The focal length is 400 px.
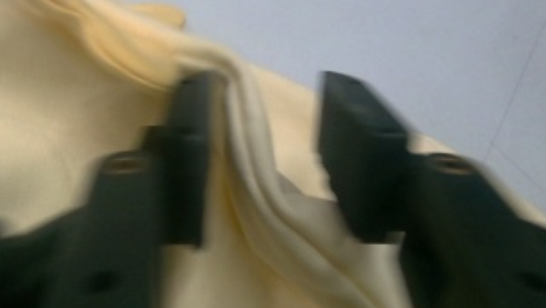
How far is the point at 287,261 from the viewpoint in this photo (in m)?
0.12

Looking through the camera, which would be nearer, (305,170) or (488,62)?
(305,170)

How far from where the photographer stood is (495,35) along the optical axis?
0.25m

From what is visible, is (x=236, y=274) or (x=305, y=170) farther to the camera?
(x=305, y=170)

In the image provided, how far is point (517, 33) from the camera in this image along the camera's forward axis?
0.858ft

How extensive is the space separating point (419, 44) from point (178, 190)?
0.594ft

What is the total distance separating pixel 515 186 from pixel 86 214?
0.688ft

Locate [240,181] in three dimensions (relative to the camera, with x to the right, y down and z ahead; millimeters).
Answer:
(-11, 9, 127)

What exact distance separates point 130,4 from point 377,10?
0.429ft

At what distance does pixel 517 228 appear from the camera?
0.226 ft

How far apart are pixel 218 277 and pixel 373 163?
0.06 metres

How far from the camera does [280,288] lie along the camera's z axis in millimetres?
131

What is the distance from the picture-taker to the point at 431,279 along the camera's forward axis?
0.241 feet

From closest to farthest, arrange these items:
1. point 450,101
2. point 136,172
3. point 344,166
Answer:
1. point 136,172
2. point 344,166
3. point 450,101

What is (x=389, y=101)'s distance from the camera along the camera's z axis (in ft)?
0.64

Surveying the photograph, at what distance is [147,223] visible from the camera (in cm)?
6.2

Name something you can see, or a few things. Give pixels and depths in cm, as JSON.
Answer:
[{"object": "cloth", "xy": [126, 42], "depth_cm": 12.6}]

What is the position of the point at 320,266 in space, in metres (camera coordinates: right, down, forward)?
(0.014, 0.034, 0.121)
